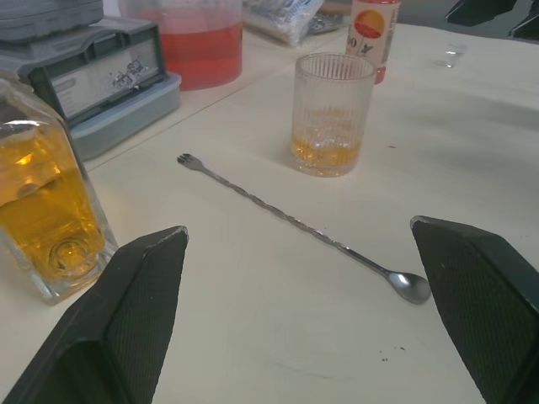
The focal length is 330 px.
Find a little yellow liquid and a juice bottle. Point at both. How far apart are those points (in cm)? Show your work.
Little yellow liquid: pixel (47, 216), depth ~ 17.9 cm
Juice bottle: pixel (371, 31), depth ~ 43.2 cm
Gap in the image plane ~ 34.6 cm
Depth gap = 43.2 - 17.9 = 25.3 cm
Straight-line distance = sqrt(gap in the image plane**2 + depth gap**2) = sqrt(34.6**2 + 25.3**2) = 42.9 cm
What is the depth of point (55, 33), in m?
0.328
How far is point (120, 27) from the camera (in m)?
0.358
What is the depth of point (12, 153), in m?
0.163
